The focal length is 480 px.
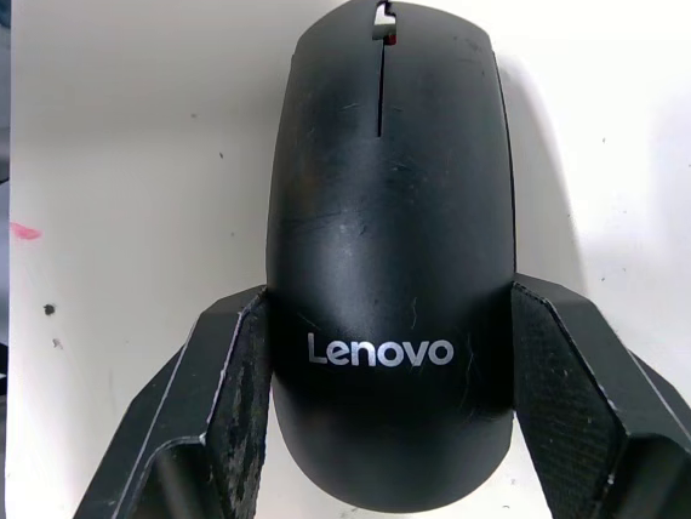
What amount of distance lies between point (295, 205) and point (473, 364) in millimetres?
45

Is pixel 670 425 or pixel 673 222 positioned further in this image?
pixel 673 222

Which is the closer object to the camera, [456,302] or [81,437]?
[456,302]

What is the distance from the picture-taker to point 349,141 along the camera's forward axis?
0.301ft

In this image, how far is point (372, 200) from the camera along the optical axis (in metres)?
0.087

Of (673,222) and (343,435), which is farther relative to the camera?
(673,222)

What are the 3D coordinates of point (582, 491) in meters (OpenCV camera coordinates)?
(0.032, 0.031, 0.064)

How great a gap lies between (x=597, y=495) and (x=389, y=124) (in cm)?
6.8

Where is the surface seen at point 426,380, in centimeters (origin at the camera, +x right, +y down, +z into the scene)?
(1.4, 2.0, 8.1)

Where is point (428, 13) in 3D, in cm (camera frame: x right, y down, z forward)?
(1.8, -5.3, 10.2)

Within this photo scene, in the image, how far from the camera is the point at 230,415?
0.210 ft

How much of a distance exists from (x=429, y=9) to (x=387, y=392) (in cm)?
8.1

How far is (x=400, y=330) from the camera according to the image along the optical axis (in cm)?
8.1

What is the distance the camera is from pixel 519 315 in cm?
8.6

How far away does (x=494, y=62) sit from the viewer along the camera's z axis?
11.1 centimetres

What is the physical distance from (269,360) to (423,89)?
61mm

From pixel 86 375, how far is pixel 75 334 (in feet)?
0.042

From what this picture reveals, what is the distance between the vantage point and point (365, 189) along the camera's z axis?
88 mm

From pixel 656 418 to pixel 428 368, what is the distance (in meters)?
0.033

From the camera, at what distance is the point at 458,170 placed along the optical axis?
9.1 cm

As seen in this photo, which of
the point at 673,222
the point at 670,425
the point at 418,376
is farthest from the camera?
the point at 673,222

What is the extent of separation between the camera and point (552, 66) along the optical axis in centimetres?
14.3

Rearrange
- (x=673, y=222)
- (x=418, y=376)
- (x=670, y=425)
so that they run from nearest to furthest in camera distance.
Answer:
1. (x=670, y=425)
2. (x=418, y=376)
3. (x=673, y=222)
